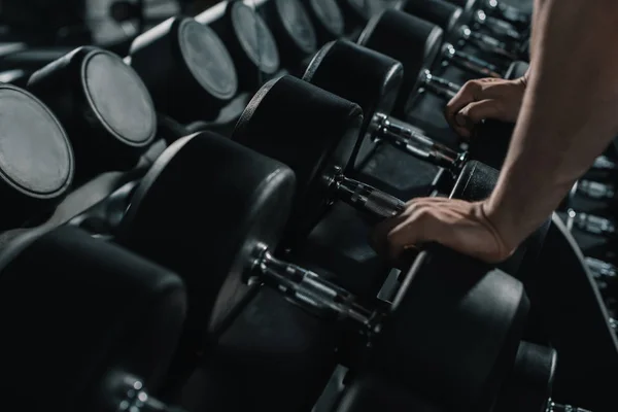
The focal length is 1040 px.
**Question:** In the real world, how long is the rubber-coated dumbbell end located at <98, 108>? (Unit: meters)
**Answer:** 0.15 meters

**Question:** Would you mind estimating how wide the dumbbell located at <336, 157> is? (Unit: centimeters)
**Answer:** 16 centimeters

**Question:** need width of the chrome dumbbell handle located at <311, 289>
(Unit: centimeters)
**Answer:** 3 centimeters

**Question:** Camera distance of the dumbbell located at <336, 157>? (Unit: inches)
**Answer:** 45 inches

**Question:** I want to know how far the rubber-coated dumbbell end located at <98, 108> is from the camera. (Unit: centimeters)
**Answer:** 116 centimeters

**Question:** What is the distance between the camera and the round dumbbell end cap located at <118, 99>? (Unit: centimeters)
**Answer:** 120 centimeters

